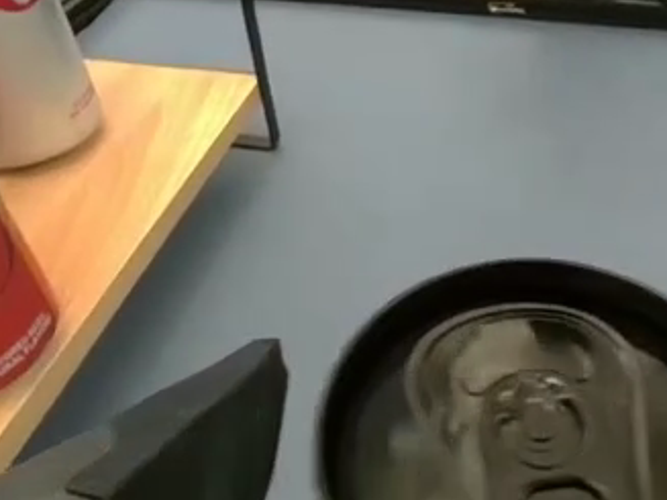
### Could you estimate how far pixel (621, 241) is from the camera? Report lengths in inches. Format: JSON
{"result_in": 13.1}

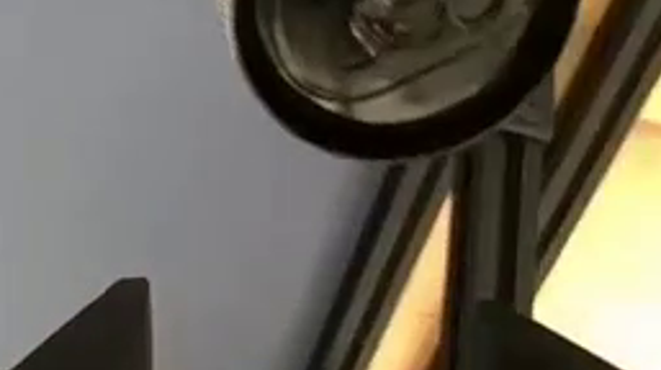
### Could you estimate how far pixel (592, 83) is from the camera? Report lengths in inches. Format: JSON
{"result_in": 11.4}

